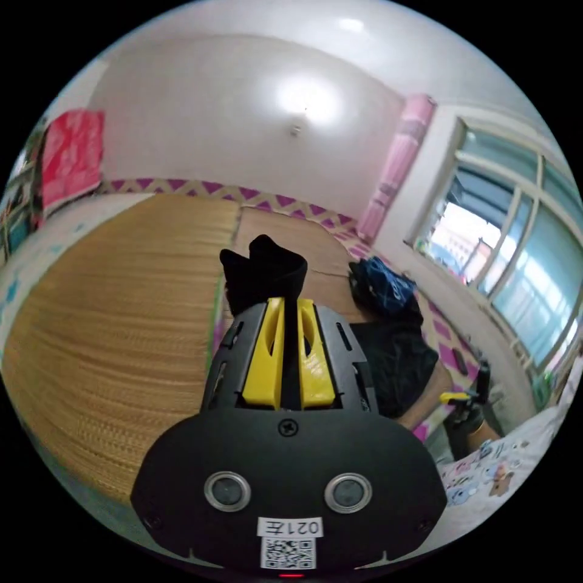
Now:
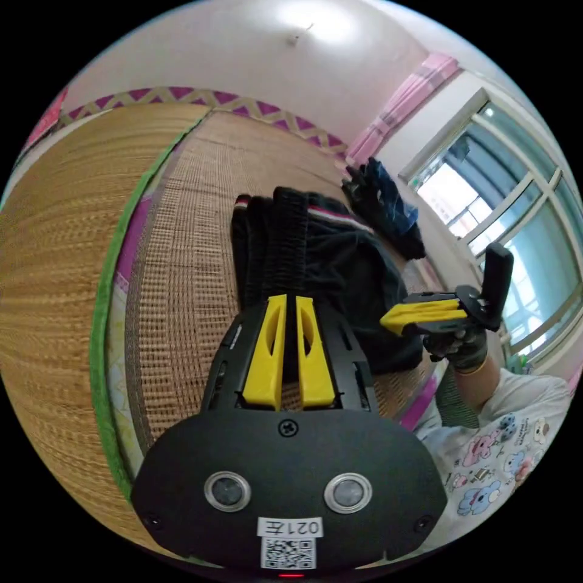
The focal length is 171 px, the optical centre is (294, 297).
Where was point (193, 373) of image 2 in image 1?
hidden
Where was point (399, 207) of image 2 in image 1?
[390, 293]
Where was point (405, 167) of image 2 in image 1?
[408, 231]
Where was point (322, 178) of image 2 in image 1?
[331, 274]
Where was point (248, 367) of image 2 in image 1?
on the gripper
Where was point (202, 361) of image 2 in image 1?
hidden
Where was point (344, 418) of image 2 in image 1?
on the gripper
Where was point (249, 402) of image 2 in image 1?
on the gripper
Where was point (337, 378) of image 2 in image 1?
on the gripper
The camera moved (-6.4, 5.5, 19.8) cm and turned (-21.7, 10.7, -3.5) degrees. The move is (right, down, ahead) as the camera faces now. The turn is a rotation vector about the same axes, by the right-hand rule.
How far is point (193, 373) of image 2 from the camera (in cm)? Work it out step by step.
Match in image 1: hidden, so can't triangulate
Depth by eye ≈ 12.3 cm
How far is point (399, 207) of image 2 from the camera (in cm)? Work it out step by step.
Match in image 1: (390, 293)
Lens distortion: too large to triangulate
Depth by eye ≈ 45.4 cm
